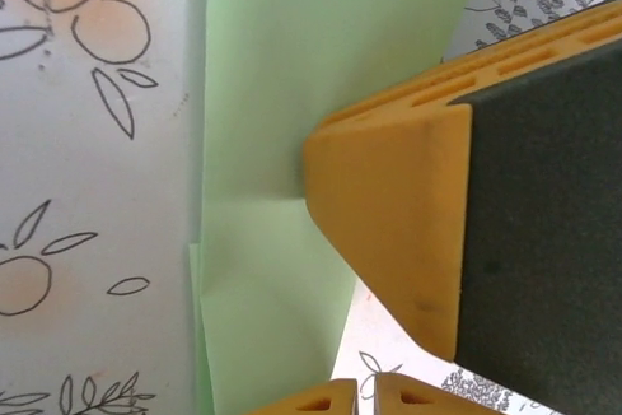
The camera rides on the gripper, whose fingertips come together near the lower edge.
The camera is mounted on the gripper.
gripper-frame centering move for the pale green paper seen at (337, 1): left: 0.006 meters, up: 0.067 meters
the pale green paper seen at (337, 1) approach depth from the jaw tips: 0.029 meters
